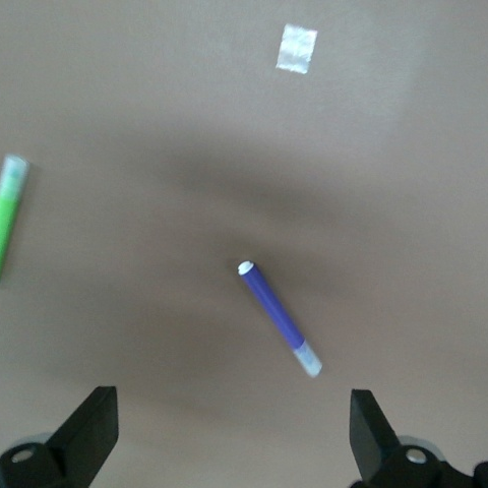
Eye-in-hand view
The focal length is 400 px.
Is the green pen at <14, 168> within a radius of 37 cm around the gripper fingertips? True or false?
True.
Is the purple pen at <249, 271> within a radius of 8 cm around the gripper fingertips? True or false?
False.
Is the small pale scrap within a radius of 60 cm around the gripper fingertips? True or false?
True.
